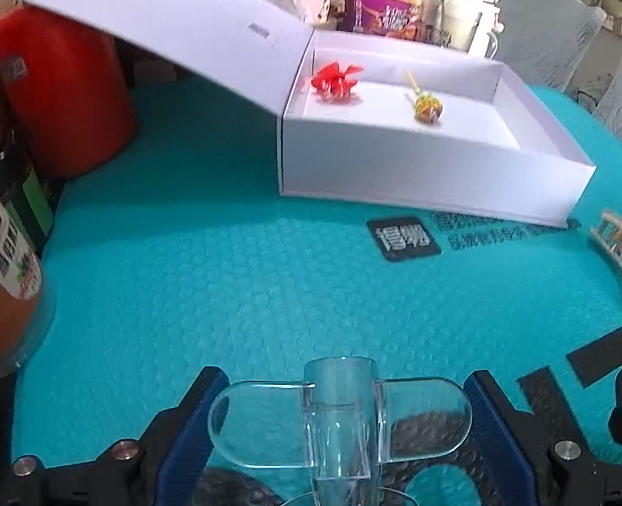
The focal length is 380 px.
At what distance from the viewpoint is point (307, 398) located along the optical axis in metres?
0.101

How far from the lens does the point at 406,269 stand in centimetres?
21.3

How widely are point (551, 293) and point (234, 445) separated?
20.6 centimetres

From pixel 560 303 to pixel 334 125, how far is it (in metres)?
0.179

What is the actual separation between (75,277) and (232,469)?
14.9cm

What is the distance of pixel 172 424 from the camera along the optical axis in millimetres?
85

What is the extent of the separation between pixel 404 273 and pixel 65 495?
192 mm

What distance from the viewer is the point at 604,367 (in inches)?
6.54

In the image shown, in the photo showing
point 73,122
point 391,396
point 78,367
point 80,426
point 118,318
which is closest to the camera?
point 391,396

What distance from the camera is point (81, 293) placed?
7.58 inches

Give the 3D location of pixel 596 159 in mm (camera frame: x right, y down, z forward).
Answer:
(325, -114, 337)

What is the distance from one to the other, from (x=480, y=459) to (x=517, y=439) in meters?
0.084

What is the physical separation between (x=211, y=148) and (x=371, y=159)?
0.136 meters

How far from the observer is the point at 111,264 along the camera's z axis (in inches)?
8.18

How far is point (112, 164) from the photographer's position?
0.280m

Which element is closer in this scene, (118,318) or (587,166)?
(118,318)

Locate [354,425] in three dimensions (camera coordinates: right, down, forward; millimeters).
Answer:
(11, 47, 95)

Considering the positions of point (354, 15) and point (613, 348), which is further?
point (354, 15)

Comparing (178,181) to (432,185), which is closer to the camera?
(432,185)

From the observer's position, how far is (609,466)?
5.7 centimetres

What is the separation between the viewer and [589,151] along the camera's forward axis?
34.6 centimetres

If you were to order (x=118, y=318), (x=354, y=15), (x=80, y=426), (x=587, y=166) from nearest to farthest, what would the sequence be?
(x=80, y=426) → (x=118, y=318) → (x=587, y=166) → (x=354, y=15)

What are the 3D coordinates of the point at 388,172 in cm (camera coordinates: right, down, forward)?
(4.9, -5.2, 23.7)
